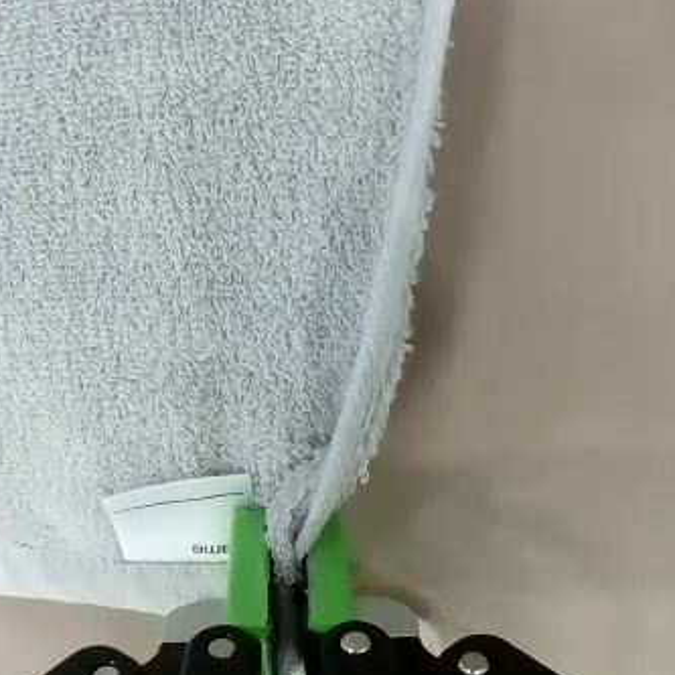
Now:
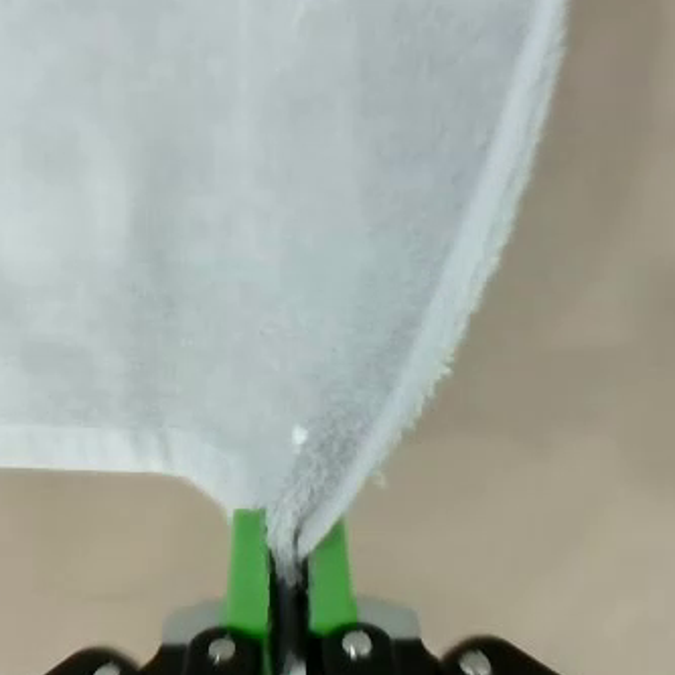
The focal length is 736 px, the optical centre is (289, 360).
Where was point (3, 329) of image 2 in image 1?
out of view
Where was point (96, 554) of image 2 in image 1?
out of view
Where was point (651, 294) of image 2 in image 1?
[646, 281]
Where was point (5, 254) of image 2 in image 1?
out of view
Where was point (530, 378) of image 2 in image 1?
[370, 450]
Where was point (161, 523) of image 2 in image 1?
out of view
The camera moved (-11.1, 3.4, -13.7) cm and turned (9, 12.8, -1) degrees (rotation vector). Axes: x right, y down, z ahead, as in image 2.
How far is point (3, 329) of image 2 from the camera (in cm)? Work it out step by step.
Match in image 1: out of view, so can't triangulate
Depth by eye ~ 25.6 cm
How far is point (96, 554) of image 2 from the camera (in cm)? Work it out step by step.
Match in image 1: out of view, so can't triangulate
Depth by eye ~ 27.9 cm
